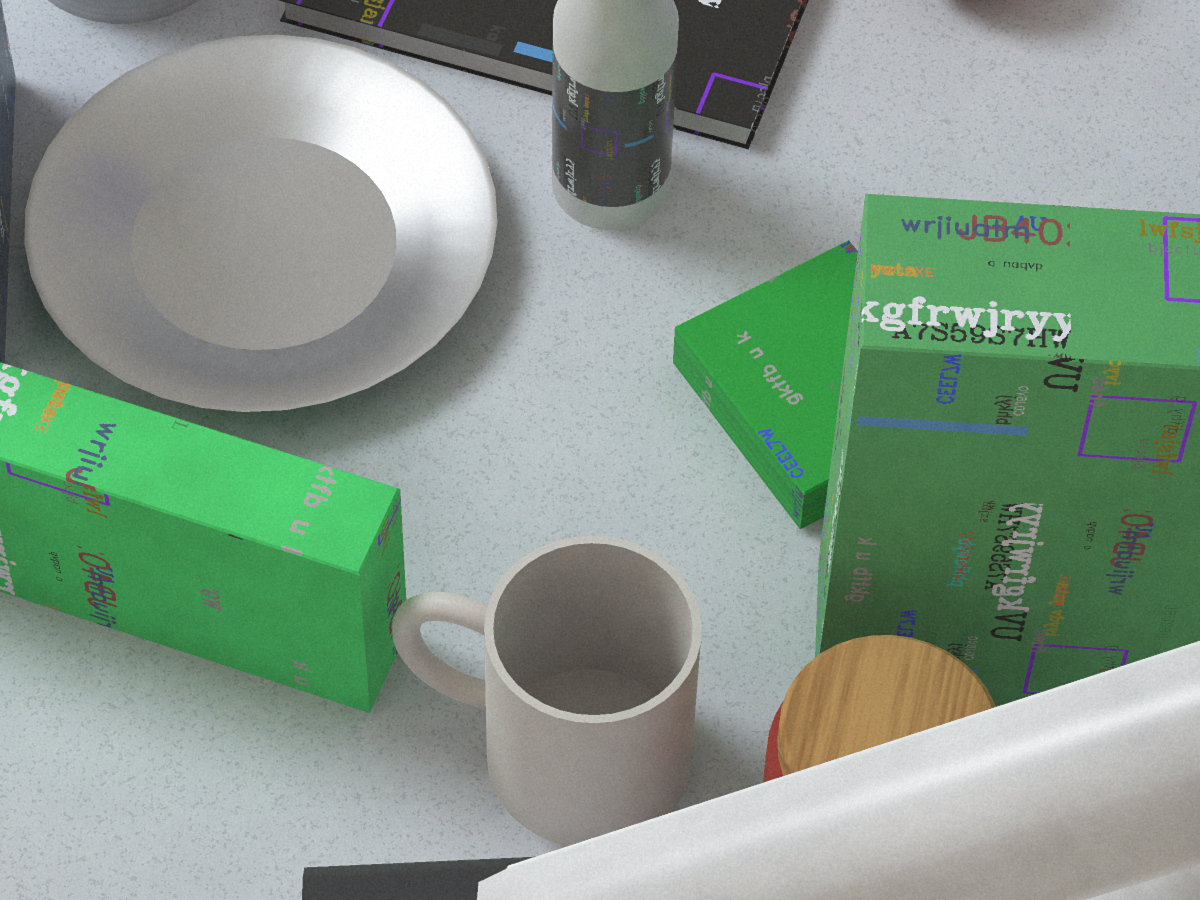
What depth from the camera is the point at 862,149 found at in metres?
1.433

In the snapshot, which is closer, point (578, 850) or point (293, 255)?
point (578, 850)

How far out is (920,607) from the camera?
123.4 cm

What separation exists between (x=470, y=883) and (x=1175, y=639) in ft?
1.755

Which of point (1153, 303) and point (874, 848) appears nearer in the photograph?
point (874, 848)

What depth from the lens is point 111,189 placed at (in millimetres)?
1404

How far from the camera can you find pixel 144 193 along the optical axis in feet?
4.622

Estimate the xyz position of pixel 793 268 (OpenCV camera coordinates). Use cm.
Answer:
(7.4, -6.9, 136.8)

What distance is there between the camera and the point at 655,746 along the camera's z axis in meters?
1.213

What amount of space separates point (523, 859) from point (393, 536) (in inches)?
18.71

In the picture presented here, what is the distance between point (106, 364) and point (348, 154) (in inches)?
5.60

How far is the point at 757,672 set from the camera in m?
1.300

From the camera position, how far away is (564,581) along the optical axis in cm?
124.1

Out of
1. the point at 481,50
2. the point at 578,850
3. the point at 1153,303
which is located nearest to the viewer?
the point at 578,850

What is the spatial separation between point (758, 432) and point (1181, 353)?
25.0 cm

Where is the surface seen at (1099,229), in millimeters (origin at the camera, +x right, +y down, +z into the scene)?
(158, -70, 1135)

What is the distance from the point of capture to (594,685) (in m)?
1.291

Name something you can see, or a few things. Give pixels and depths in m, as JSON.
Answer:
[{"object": "plate", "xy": [260, 223], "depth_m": 1.403}]
